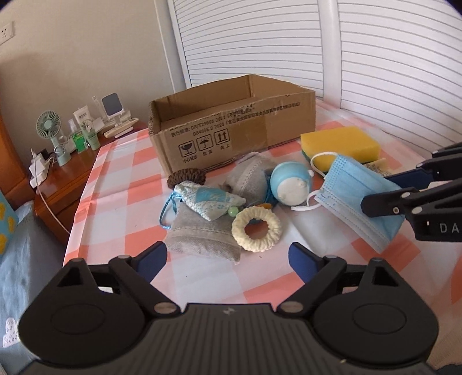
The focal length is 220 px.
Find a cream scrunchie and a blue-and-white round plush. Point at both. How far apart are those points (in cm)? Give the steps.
Cream scrunchie: pixel (257, 245), depth ~ 18.4 cm
Blue-and-white round plush: pixel (291, 181), depth ~ 20.5 cm
Difference in the image plane ~ 6.7 cm
Depth difference = 20.5 - 18.4 = 2.1 cm
Total distance = sqrt(difference in the image plane**2 + depth difference**2) = sqrt(6.7**2 + 2.1**2) = 7.0 cm
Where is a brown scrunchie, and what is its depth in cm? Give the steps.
Location: (195, 175)
Edges: (167, 181), (205, 174)
Apparent size = sqrt((205 - 167)**2 + (181 - 174)**2) = 39 px
True size ~ 4.7 cm
Distance from the camera = focal length * true size / apparent size = 220 * 4.7 / 39 = 26.5 cm
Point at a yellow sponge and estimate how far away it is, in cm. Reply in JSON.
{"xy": [348, 141], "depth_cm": 25.3}
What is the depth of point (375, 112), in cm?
39.3
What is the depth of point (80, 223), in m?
0.261
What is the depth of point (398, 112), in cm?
34.4
